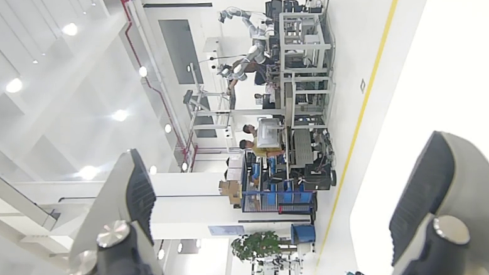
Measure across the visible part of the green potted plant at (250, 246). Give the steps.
Physical size: about 108.1 cm
Opposite edges: (232, 250), (278, 241)
Apparent size = sqrt((278 - 232)^2 + (250 - 241)^2) = 47 px
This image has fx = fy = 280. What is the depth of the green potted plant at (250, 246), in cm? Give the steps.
Depth = focal length * physical size / apparent size = 280 * 108.1 / 47 = 644.0 cm
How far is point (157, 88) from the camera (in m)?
6.84
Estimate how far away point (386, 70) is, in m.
2.36
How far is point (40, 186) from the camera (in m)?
4.07
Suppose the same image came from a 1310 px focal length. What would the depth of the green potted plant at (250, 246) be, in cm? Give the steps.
Depth = focal length * physical size / apparent size = 1310 * 108.1 / 47 = 3013.0 cm
